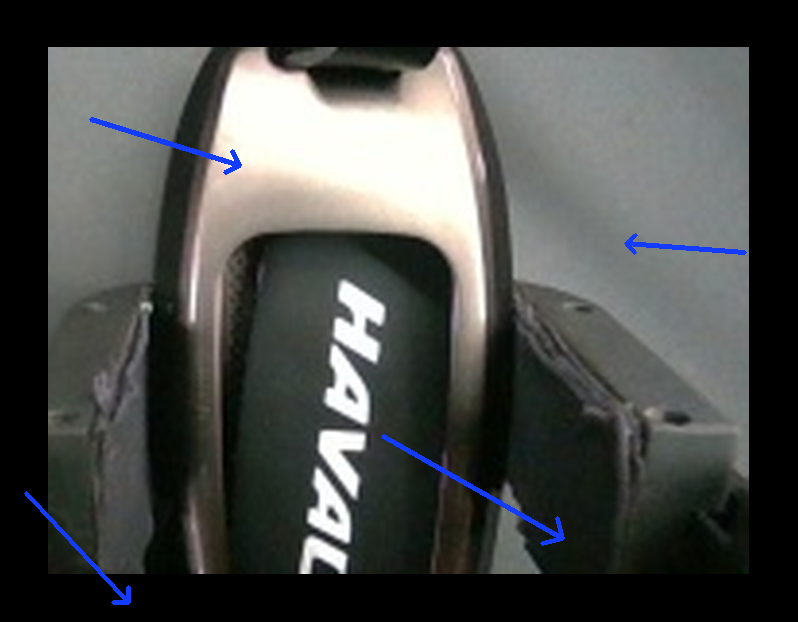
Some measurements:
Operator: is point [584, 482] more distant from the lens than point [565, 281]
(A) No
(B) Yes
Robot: A
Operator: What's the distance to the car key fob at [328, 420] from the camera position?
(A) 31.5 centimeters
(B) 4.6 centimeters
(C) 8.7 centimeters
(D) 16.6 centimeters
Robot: C
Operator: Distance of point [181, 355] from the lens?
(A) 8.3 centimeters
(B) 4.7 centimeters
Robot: A
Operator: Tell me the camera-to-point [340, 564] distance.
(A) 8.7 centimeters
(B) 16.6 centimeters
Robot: A
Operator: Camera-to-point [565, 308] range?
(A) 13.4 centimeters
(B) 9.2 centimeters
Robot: B
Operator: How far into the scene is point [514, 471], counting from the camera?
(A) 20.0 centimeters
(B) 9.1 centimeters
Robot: B
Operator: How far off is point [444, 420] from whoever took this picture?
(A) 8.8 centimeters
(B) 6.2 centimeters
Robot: A
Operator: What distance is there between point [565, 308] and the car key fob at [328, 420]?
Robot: 2.7 centimeters
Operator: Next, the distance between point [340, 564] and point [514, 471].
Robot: 2.1 centimeters
